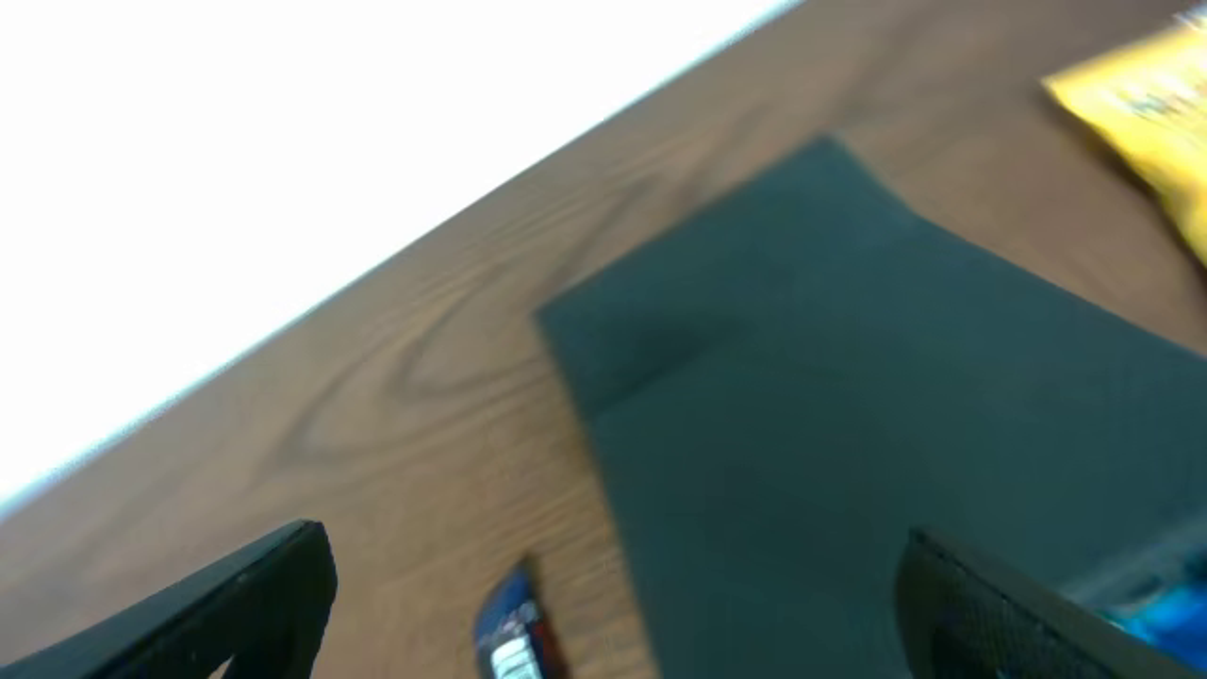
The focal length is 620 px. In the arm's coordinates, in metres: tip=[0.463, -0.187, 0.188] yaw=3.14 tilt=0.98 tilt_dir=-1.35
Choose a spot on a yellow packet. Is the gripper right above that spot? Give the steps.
Yellow packet: pixel (1134, 91)
Spot straight below the gripper: (724, 614)
Offset right in the image ≈ 0.198 m
Offset up in the image ≈ 0.212 m
Image right, in the arm's axes = (cos(yaw), sin(yaw)) = (cos(3.14), sin(3.14)) = (-1.000, 0.002)
Image up, in the arm's axes = (-sin(yaw), cos(yaw)) = (-0.002, -1.000)
Move = offset right × image right + offset up × image up = 0.198 × (-1.000, 0.002) + 0.212 × (-0.002, -1.000) = (-0.198, -0.212) m
Goal = tip + move = (0.463, -0.187) + (-0.198, -0.212) = (0.265, -0.399) m
Length of the move = √((-0.198)² + (-0.212)²) = 0.290 m
Lined up (within 0.02 m)? 0.290 ≥ 0.02, so no
